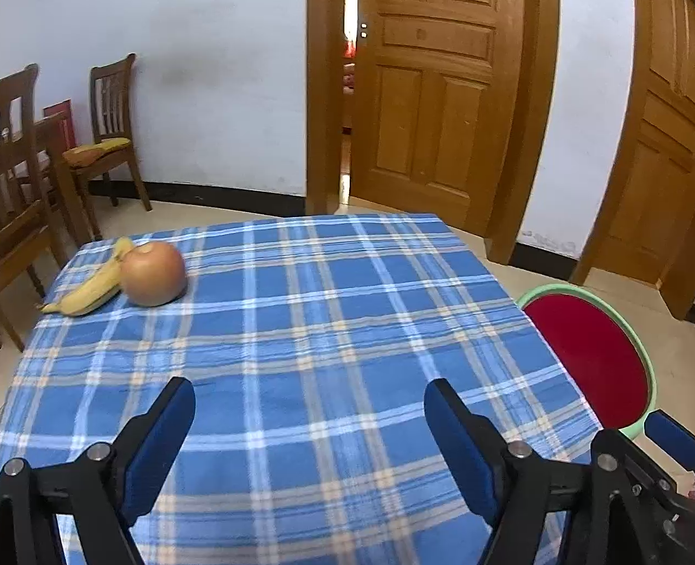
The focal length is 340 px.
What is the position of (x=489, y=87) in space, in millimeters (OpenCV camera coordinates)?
(648, -854, 1213)

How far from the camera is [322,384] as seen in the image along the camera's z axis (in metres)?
0.261

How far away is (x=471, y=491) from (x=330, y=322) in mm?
252

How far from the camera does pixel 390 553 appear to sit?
0.159 meters

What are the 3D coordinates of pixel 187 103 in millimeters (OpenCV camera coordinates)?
(-761, -895, 1355)

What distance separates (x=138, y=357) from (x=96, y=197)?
7.462 feet

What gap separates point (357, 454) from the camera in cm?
21.6

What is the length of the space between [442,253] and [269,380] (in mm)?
287

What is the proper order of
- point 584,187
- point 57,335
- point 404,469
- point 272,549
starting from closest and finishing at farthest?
point 272,549, point 404,469, point 57,335, point 584,187

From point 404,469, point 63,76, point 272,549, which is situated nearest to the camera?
point 272,549

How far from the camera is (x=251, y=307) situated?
0.327 m

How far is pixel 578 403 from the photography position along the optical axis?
253 mm

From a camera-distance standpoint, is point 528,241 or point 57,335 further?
point 528,241

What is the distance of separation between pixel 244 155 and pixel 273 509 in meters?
1.576

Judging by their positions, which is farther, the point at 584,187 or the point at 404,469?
the point at 584,187

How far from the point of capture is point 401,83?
139.6 cm

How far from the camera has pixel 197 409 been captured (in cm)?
22.8

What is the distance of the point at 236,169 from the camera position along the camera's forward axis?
153.9cm

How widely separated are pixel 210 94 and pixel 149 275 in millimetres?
1429

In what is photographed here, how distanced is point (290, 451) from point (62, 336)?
10.78 inches

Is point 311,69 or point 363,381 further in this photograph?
point 311,69

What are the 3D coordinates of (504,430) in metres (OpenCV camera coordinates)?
(0.131, 0.118, 0.235)

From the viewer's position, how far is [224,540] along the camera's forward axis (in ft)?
0.506
